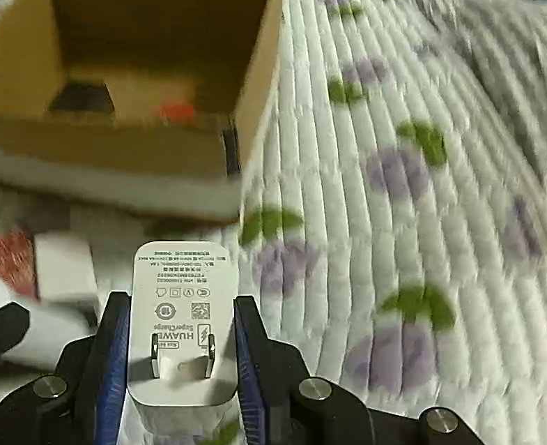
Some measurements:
Measure the straight-line distance from the point at (173, 24) to the point at (111, 405). Answer in a sentence. -> The actual distance between the point at (173, 24) and the point at (111, 405) is close to 14.3in.
Guess how far the point at (111, 405) is from the lens. Answer in a sentence. -> The distance between the lens and the point at (111, 405) is 2.9in.
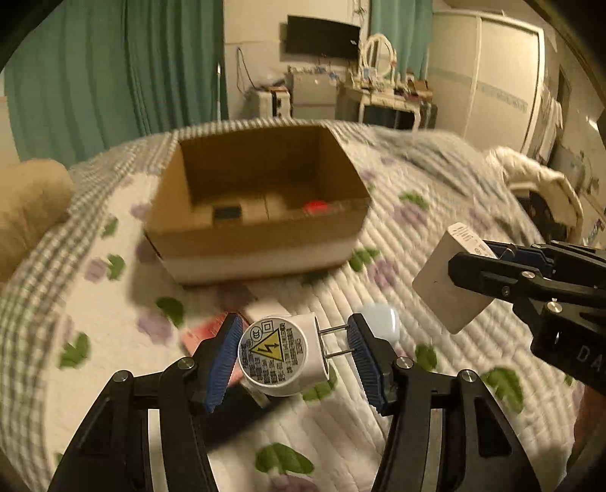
Measure the straight-line distance from the point at (388, 92) to the point at (297, 312). Answer in a sentence. -> The actual distance between the point at (388, 92) and the point at (297, 312) is close to 93.2in.
Guess how far the point at (300, 176) is from the lens. Answer in a sentence. -> The distance between the lens and the point at (300, 176) is 14.8in.
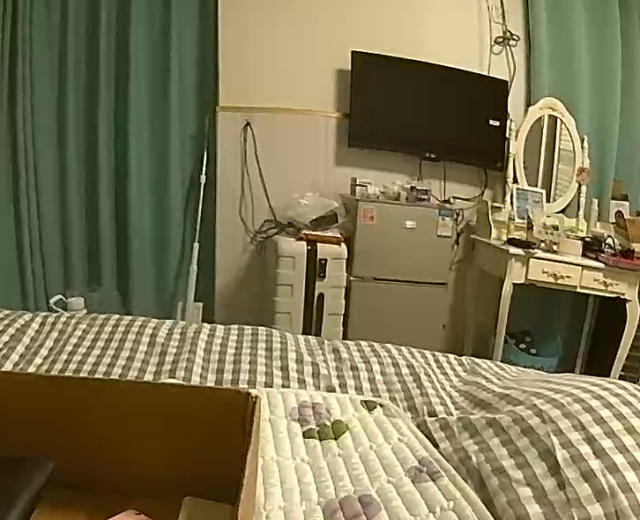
Measure the straight-line distance from the point at (141, 144) to the point at (262, 17). Answer in a sentence. -> The actual distance between the point at (141, 144) and the point at (262, 17) is close to 31.4in.
Guess how far the point at (141, 144) is from the lens. Answer in a sentence. -> The distance between the lens and the point at (141, 144) is 90.7in.
